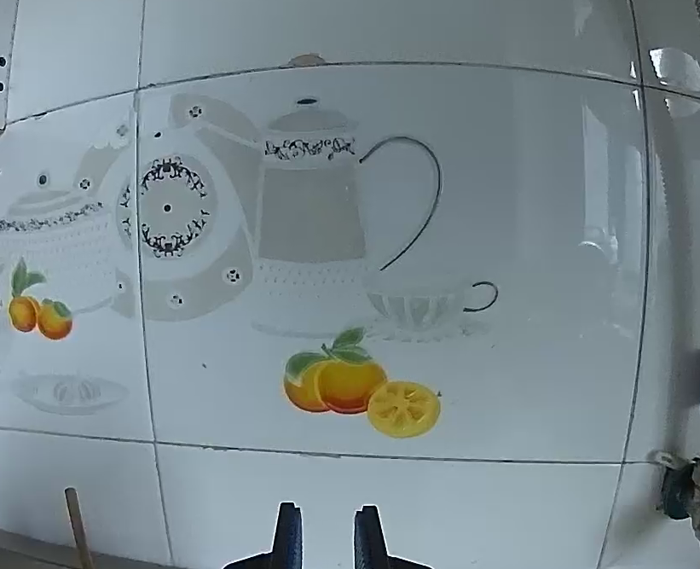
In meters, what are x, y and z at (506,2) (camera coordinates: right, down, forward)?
(0.101, -0.188, 0.296)

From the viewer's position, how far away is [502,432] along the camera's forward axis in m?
0.32

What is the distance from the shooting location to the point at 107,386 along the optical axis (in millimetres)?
349

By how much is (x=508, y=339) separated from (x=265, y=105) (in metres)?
0.21

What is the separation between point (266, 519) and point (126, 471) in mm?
115

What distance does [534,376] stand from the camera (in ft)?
1.03

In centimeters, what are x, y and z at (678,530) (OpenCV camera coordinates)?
(25.4, 17.0, 30.8)

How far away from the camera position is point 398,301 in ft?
1.05

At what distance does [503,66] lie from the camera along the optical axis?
11.86 inches

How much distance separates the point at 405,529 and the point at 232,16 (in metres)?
0.37

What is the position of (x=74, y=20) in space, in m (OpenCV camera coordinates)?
(-0.202, -0.215, 0.328)

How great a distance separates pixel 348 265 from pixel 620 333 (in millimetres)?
179

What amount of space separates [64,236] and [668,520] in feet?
1.61

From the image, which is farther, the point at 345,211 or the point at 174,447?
the point at 174,447

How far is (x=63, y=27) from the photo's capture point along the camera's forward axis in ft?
1.08

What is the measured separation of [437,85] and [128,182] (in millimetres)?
210

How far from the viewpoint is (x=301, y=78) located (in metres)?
0.32

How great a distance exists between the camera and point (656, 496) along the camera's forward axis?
1.014 feet

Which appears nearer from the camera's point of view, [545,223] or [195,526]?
[545,223]

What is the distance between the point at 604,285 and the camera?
11.98 inches
